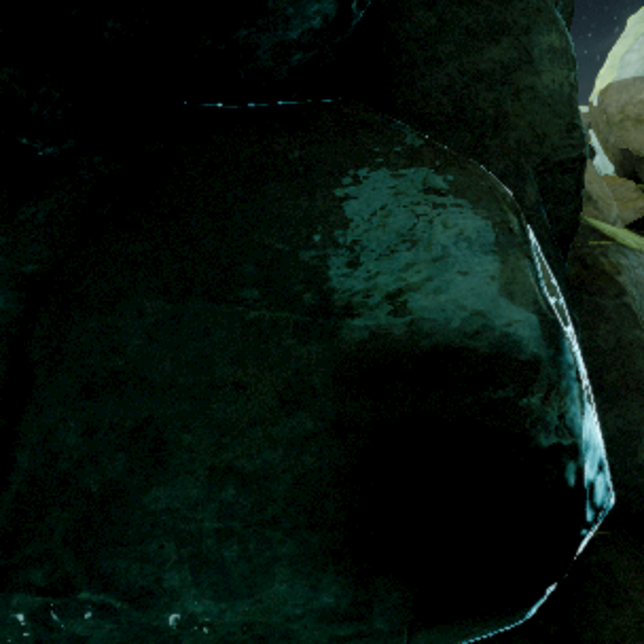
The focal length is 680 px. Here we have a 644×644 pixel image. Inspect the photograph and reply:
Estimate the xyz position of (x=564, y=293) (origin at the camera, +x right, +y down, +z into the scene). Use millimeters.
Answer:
(1853, -227, 5081)

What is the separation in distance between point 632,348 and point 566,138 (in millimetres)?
1884

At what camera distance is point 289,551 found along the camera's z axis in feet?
10.7

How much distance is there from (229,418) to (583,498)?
1755 mm

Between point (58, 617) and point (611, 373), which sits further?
point (611, 373)

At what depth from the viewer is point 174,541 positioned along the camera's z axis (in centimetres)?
337

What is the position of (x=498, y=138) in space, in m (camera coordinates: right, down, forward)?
(1.43, -1.48, 5.34)

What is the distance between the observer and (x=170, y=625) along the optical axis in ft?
11.1

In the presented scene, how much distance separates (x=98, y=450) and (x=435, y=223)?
212 centimetres

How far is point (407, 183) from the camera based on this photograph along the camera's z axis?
3.80m

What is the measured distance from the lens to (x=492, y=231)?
3.68 m

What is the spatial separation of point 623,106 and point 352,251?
27864 mm

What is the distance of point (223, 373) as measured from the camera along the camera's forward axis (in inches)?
137

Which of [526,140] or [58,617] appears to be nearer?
[58,617]

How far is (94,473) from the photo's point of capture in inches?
138

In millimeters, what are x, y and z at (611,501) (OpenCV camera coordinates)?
(1597, 978, 3713)

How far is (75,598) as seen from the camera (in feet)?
11.0

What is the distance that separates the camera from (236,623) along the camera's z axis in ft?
11.1

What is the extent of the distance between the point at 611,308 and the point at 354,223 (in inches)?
127

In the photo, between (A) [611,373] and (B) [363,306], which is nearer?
(B) [363,306]

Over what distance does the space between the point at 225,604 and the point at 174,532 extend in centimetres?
42
